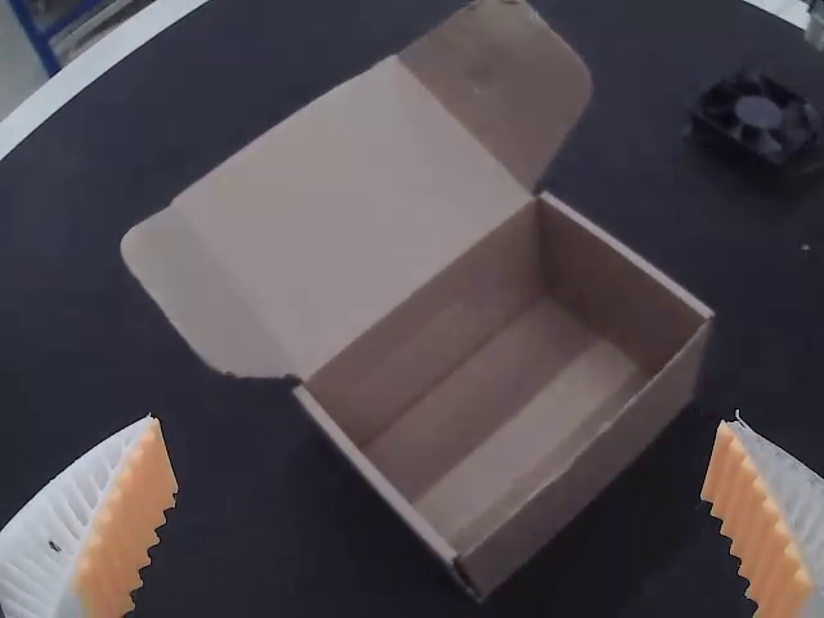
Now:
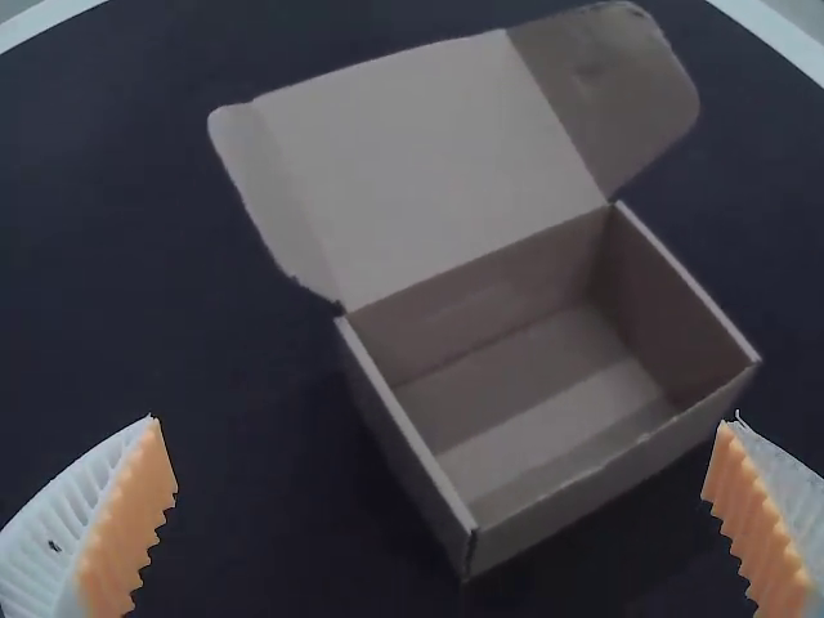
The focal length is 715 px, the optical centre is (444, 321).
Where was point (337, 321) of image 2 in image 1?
[296, 392]
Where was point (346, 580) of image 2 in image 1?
out of view
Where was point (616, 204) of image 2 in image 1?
[541, 195]
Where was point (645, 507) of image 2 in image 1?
[645, 486]
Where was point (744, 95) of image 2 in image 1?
[671, 36]
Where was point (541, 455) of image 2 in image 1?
[530, 459]
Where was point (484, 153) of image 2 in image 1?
[398, 185]
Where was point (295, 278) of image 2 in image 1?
[230, 373]
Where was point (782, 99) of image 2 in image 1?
[711, 29]
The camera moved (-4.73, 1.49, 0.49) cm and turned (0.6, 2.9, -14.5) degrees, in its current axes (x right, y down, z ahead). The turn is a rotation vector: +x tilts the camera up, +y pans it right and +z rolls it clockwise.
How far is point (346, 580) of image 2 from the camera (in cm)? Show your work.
Same point in image 1: out of view, so can't triangulate
Depth ≈ 35.3 cm
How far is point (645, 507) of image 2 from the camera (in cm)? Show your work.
Same point in image 1: (645, 486)
Lens distortion: too large to triangulate
Depth ≈ 37.9 cm
